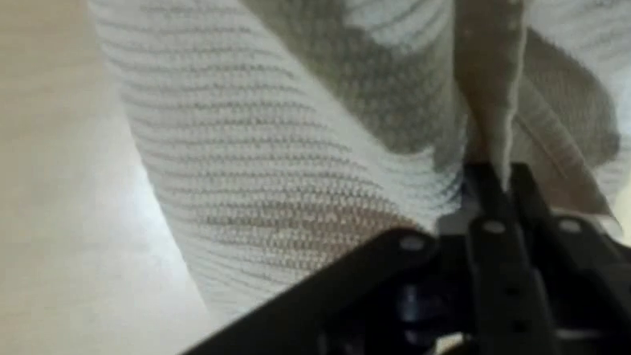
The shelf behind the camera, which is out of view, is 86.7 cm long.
- how far away is the cloth at 254,123 from the camera in this shot
In millimeters, please. Digits only.
= 175
- Which sits closer to the camera, the surface at 10,15 or the surface at 16,234, in this frame?
= surface at 10,15
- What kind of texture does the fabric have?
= Ribbed, with rows of lines
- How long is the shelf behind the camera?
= The shelf behind the camera is 86.7 cm long.
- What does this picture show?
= A black gripper is holding a pale, soft piece of fabric above a light-coloured surface.
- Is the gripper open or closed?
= Closed on the fabric
